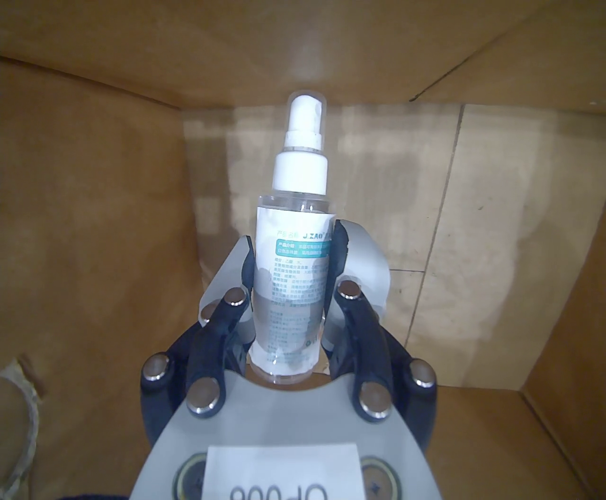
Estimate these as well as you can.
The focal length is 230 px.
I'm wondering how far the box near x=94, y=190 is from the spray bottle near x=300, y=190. Roughly 8.9 centimeters
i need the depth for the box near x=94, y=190 Roughly 9.7 centimeters
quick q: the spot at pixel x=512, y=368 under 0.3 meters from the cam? Yes
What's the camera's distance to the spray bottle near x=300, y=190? Roughly 9.9 centimeters
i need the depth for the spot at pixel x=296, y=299 Roughly 10.6 centimeters
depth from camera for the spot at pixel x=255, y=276 Roughly 11.1 centimeters
